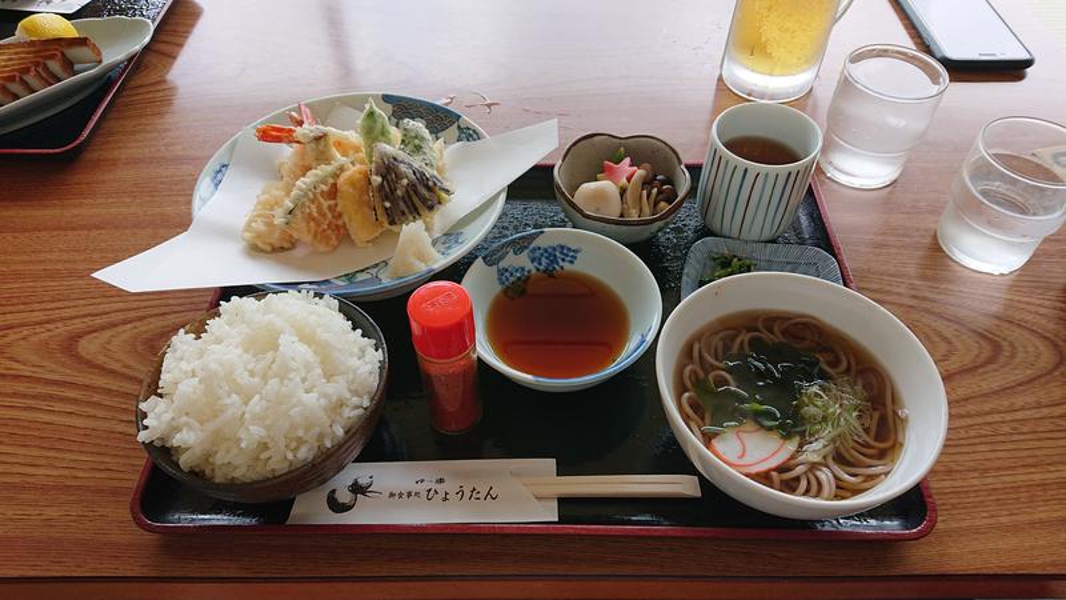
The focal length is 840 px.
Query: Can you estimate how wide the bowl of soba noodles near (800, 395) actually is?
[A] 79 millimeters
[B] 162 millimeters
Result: B
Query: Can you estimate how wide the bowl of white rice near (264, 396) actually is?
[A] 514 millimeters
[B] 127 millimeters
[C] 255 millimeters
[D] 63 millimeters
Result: B
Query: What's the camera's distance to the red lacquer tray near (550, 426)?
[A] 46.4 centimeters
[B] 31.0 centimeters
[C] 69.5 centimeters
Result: A
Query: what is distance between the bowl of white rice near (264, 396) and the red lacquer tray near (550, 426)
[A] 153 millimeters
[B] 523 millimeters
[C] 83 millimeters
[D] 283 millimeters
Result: A
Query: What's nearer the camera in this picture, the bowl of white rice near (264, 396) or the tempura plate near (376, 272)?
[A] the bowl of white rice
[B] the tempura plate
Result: A
